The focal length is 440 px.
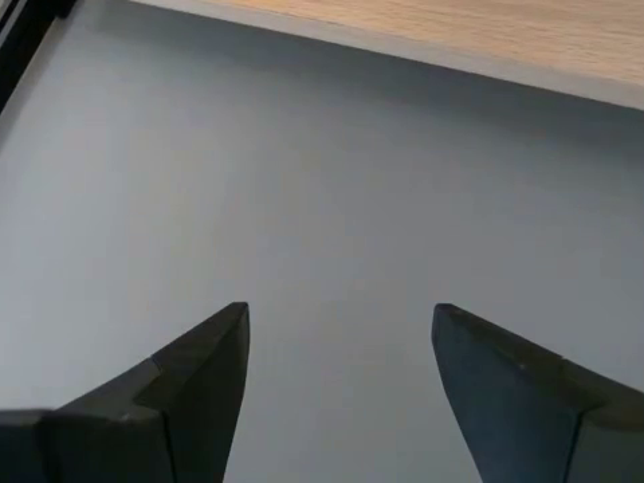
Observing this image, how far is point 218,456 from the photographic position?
0.081m

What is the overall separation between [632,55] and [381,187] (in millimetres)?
101

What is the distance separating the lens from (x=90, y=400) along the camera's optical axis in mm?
59

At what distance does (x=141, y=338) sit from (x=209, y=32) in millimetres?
176

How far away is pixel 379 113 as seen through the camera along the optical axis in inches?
8.43

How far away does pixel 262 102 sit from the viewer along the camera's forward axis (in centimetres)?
23.0

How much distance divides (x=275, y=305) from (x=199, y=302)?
39 millimetres

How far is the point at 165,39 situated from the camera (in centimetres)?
25.6

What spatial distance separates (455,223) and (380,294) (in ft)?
0.149

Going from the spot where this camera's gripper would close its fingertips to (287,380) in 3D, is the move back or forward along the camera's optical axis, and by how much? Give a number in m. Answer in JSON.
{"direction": "forward", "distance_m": 0.081}

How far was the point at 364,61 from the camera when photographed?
223 mm

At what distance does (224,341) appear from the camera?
0.269 feet

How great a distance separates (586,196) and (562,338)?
0.060 meters

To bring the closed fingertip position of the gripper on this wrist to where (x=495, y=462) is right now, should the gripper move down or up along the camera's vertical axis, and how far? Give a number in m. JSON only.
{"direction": "down", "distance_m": 0.020}

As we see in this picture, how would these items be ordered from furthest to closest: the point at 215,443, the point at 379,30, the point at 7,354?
the point at 7,354 > the point at 379,30 > the point at 215,443

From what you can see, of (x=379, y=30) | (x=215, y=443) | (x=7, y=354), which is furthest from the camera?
(x=7, y=354)

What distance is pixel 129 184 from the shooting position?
23.6cm

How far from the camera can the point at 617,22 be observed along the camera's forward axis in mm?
152

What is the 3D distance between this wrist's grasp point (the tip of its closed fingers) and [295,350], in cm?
9.0

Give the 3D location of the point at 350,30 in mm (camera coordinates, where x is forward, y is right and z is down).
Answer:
(178, 12, -86)

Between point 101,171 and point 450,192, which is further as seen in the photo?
point 101,171

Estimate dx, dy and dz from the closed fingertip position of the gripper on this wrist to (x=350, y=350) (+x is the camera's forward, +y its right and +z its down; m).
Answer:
(0.079, 0.007, 0.027)

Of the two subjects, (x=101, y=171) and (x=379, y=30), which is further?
(x=101, y=171)

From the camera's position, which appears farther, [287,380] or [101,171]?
[101,171]

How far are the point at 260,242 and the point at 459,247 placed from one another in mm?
91

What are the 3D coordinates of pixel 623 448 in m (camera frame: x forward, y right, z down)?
(0.052, 0.035, 0.024)

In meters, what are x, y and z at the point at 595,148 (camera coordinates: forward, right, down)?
(0.188, 0.116, -0.040)
